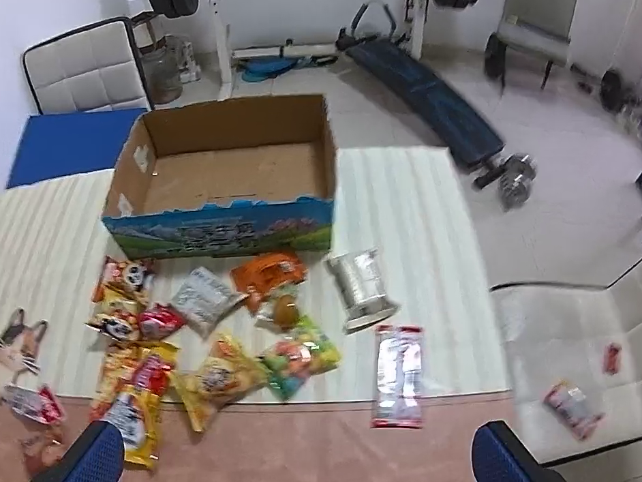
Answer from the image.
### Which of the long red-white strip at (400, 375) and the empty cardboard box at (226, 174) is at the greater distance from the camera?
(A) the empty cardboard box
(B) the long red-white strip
(A) the empty cardboard box

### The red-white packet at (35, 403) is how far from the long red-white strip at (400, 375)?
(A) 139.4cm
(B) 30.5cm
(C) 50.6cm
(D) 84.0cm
(C) 50.6cm

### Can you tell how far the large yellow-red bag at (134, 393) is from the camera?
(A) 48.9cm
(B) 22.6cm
(A) 48.9cm

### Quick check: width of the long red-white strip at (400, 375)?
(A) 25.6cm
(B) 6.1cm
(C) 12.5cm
(B) 6.1cm

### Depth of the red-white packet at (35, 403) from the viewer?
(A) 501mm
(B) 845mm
(A) 501mm

